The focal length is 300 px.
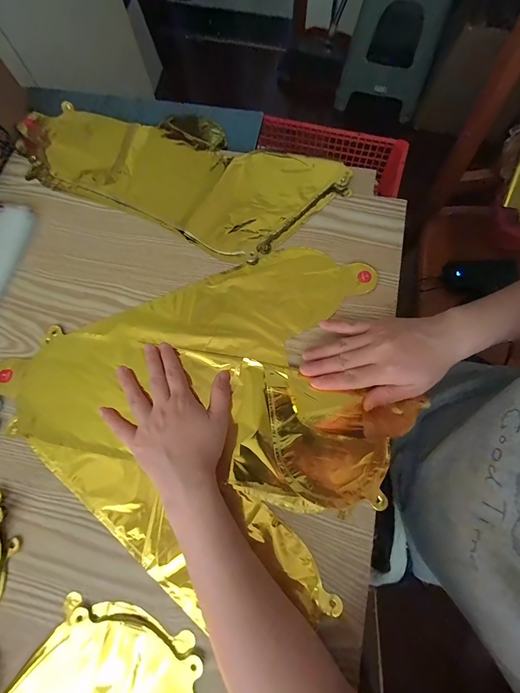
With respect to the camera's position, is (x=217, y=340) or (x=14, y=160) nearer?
(x=217, y=340)

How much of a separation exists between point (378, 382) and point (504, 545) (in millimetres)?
139

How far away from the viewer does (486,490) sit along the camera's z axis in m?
0.233

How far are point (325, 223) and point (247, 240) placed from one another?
0.100m

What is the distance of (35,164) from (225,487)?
1.639 ft

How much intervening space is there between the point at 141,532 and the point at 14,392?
0.676 ft

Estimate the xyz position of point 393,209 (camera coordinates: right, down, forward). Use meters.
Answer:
(0.167, -0.172, 0.376)

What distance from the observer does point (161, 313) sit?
348 millimetres

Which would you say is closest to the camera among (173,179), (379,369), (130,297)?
(379,369)

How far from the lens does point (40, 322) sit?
0.353 metres

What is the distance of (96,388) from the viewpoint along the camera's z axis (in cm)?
32.6

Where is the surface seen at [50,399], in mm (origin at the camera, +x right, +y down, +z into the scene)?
(-226, 57, 324)

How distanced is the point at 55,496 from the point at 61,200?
1.200 ft

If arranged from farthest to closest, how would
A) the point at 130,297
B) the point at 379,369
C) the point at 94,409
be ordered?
1. the point at 130,297
2. the point at 94,409
3. the point at 379,369

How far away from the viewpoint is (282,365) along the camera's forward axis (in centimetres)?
32.4

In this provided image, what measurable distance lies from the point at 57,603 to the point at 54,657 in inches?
1.44

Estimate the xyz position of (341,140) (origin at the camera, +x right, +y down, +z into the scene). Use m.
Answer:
(0.211, -0.532, 0.774)

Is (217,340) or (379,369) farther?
(217,340)

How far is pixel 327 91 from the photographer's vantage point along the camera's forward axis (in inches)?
61.47

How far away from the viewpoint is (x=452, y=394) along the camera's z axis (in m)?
0.374

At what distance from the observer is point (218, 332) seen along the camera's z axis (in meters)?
0.340

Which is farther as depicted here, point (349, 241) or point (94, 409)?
point (349, 241)

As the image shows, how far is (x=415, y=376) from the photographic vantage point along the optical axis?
277mm
